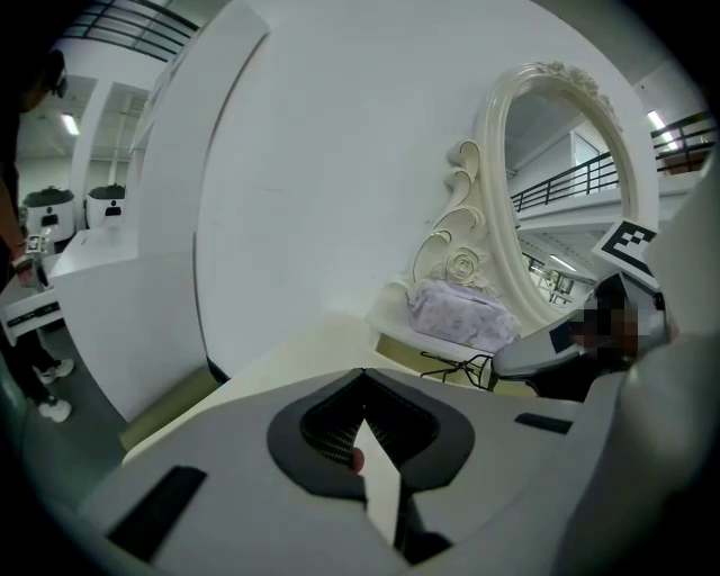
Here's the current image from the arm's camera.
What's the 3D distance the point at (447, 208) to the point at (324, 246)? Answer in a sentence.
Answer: The distance separating the point at (447, 208) and the point at (324, 246) is roughly 0.267m.
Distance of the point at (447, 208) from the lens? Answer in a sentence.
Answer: The point at (447, 208) is at a depth of 0.268m.
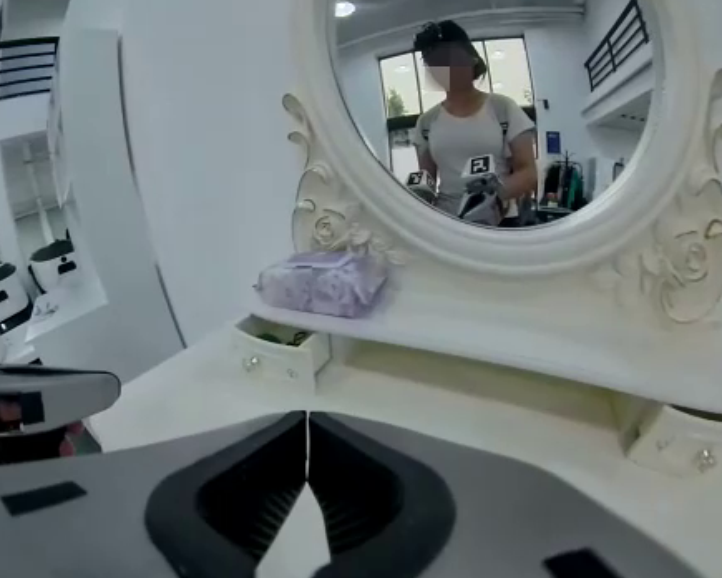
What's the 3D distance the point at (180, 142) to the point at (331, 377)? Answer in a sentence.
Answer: The distance separating the point at (180, 142) and the point at (331, 377) is roughly 0.725m.
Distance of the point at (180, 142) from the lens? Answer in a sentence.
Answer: The point at (180, 142) is at a depth of 0.519m.
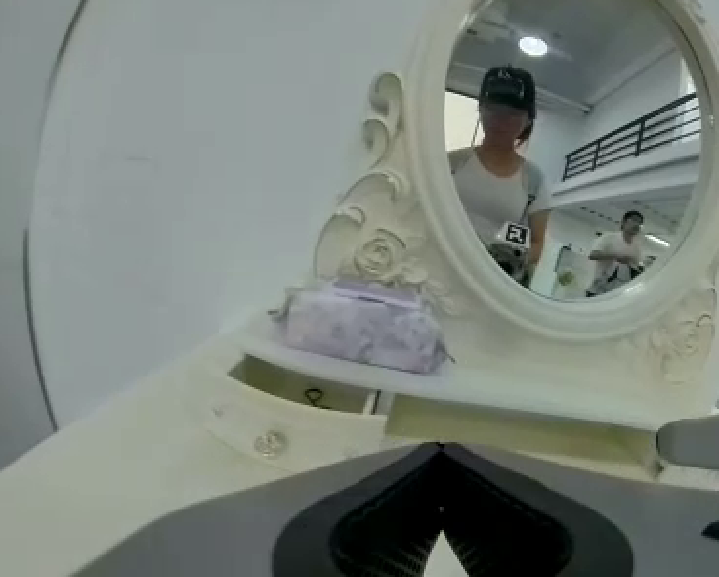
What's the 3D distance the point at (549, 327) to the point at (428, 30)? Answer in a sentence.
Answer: The distance separating the point at (549, 327) and the point at (428, 30) is roughly 0.420m.
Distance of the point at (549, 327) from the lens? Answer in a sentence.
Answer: The point at (549, 327) is at a depth of 0.331m.
